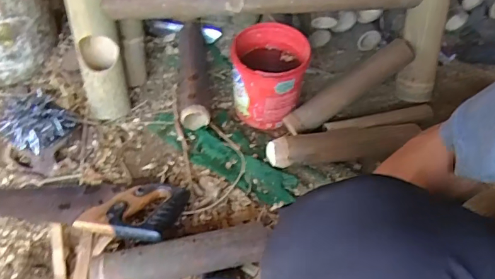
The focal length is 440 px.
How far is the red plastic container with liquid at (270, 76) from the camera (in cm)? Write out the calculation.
Endpoints: (270, 22), (270, 130)
Actual span ≈ 21.1 cm
Span in pixels = 130 - 22 = 108 px
Distance = focal length * actual span / span in pixels = 440 * 21.1 / 108 = 86.0 cm
